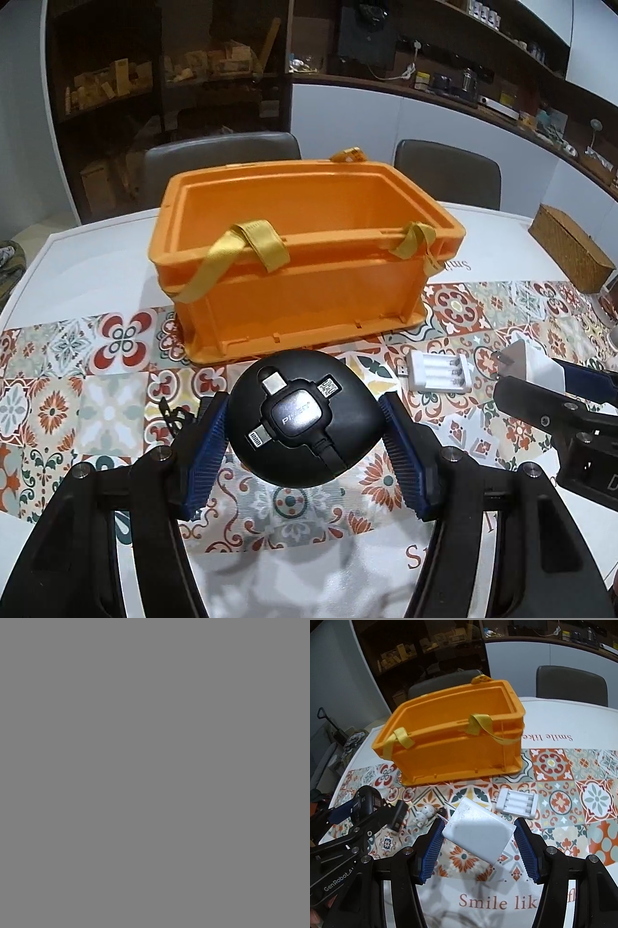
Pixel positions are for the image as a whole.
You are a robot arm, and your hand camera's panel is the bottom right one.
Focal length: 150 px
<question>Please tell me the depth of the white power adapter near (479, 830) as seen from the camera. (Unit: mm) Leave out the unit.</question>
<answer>100</answer>
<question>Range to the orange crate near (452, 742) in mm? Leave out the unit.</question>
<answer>246</answer>
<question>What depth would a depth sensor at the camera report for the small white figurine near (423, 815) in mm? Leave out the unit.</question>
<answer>285</answer>
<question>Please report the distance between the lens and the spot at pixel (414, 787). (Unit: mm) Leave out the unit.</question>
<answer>364</answer>
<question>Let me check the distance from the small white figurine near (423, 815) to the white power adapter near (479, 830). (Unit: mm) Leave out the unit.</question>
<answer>211</answer>
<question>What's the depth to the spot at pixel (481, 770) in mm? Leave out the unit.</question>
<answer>320</answer>
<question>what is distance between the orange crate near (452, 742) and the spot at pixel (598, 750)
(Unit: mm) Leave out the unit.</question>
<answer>382</answer>
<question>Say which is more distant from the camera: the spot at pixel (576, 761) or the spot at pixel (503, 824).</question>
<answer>spot at pixel (576, 761)</answer>
